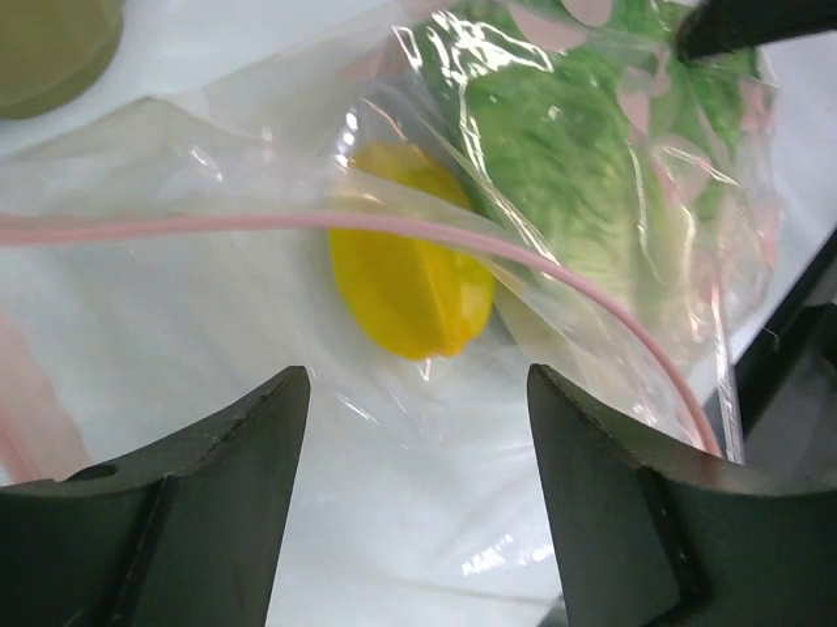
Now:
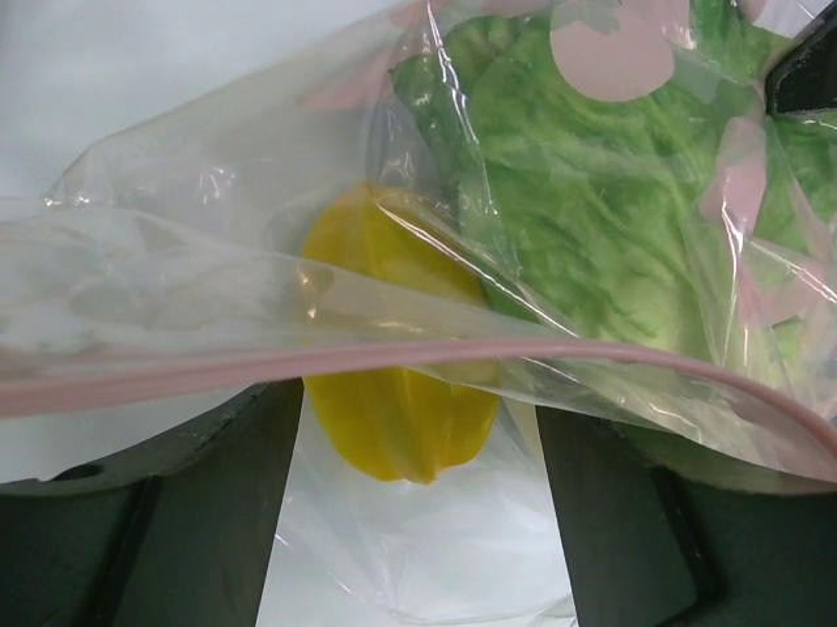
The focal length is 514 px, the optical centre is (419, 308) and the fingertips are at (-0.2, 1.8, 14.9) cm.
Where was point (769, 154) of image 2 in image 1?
[680, 89]
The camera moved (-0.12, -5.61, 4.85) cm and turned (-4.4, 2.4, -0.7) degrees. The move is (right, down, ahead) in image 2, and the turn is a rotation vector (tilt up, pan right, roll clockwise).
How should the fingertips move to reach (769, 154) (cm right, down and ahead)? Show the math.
In image 1: (680, 89)
Lens distortion: small
Without the rotation = (680, 89) rotated by (4.4, -2.4, 0.7) degrees = (665, 49)
Disparity in y = 49 − 154 = -105 px
Pixels from centre = 49 − 308 = -259 px
Depth = (focal length × move down − pixels from centre × move ahead) / disparity = (514 × (-5.61) − (-259) × 4.85) / (-105) = (-2883.54 − (-1256.15)) / (-105) = -1627.39 / (-105) = 15.5 cm
Right of the camera = (x − centre x) × depth / focal length = (769 − 419) × 15.5 / 514 = 10.6 cm
Down from the camera = (y − centre y) × depth / focal length = (154 − 308) × 15.5 / 514 = -4.6 cm
Offset = (right, down, depth) − fingertips = (10.6, -4.6, 15.5) − (-0.2, 1.8, 14.9) = (10.8, -6.4, 0.6) cm
Would the fingertips close on that exact spot? no
